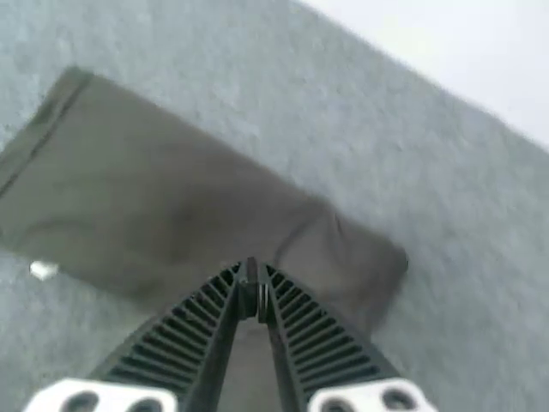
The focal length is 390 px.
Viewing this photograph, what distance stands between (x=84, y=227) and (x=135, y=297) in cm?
7.1

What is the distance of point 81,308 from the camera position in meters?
0.302

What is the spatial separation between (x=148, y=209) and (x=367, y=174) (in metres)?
0.203

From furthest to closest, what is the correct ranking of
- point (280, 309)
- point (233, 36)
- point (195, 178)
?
point (233, 36) > point (195, 178) > point (280, 309)

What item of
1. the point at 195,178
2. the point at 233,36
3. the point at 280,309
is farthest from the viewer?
the point at 233,36

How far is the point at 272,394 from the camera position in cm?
31.1

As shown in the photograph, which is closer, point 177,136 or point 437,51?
point 177,136

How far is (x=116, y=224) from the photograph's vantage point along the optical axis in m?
0.321

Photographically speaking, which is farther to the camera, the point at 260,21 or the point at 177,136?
the point at 260,21

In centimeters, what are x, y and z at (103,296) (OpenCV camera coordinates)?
(-14.2, 7.1, 30.7)

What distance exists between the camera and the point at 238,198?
0.344 meters

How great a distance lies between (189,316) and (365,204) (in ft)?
0.936

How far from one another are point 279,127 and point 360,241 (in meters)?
0.132

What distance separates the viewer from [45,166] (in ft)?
1.057

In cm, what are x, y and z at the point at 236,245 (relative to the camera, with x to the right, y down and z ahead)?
(-4.0, 3.3, 33.3)

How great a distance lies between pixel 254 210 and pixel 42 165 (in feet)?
0.589

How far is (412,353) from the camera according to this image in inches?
13.30

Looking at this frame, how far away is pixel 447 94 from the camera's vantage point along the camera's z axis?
0.416m

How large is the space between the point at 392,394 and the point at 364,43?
403mm

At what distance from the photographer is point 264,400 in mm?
309

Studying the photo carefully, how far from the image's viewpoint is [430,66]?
41.2 cm

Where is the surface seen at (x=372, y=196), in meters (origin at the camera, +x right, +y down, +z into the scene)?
(0.086, -0.010, 0.369)
